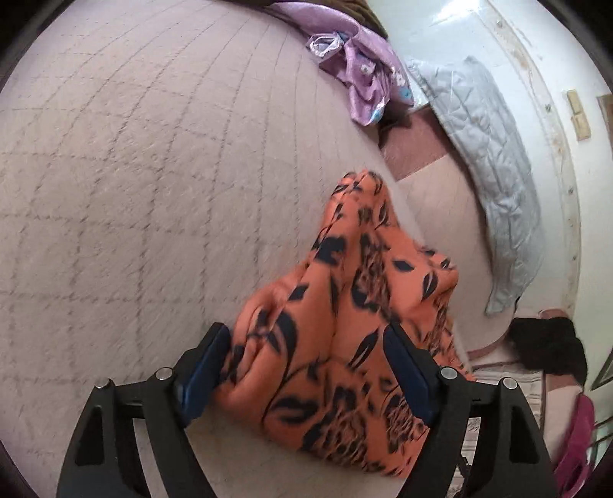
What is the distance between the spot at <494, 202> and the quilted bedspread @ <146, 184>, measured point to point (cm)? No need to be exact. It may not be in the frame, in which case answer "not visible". Around 57 cm
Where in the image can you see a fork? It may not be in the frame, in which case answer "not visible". not visible
